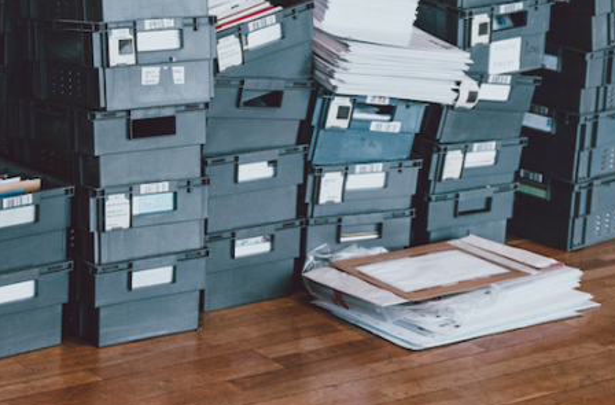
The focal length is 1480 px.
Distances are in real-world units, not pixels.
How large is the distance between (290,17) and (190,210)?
612mm

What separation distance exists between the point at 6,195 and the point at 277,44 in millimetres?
903

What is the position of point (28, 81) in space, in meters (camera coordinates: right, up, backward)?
(-0.76, 0.33, -4.01)

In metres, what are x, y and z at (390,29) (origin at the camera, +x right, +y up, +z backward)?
(0.24, 0.51, -4.31)

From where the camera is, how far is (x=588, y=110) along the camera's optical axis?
4.69 meters

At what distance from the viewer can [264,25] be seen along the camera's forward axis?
398cm

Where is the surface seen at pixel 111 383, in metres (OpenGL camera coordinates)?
(-0.47, -0.44, -3.56)

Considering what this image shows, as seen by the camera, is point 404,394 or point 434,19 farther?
point 434,19

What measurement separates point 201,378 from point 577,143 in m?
1.65

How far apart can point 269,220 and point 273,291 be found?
0.70 feet

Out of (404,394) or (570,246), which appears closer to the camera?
(404,394)

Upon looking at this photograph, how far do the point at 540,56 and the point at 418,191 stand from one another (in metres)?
0.57

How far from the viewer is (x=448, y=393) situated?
11.8ft

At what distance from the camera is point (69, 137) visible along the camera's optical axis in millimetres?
3760

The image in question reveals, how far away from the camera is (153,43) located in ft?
12.1

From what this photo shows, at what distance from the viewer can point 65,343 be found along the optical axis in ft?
12.4

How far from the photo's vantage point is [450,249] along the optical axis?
4399mm

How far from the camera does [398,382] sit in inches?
144

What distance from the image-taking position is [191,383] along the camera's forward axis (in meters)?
3.59

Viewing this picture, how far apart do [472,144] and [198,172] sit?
3.29ft

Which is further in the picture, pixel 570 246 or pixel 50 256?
pixel 570 246
